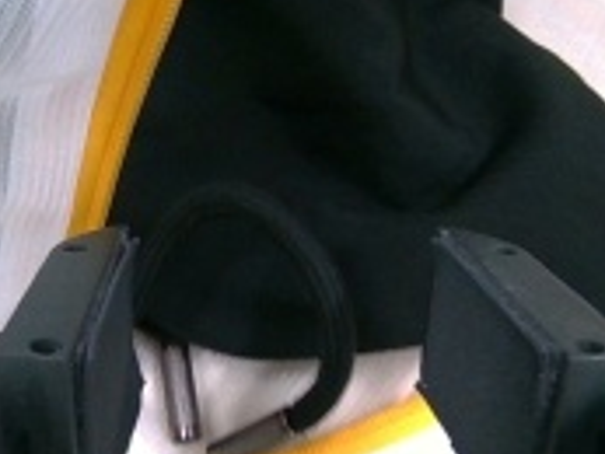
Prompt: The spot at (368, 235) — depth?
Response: 152 mm

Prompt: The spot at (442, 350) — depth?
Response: 101 mm

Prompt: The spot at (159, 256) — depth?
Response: 138 mm

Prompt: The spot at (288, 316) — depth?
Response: 133 mm

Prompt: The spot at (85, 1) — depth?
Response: 103 mm

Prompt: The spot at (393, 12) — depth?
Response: 177 mm

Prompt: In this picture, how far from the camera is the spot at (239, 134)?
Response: 162 mm

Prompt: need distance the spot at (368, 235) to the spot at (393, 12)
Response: 56 mm

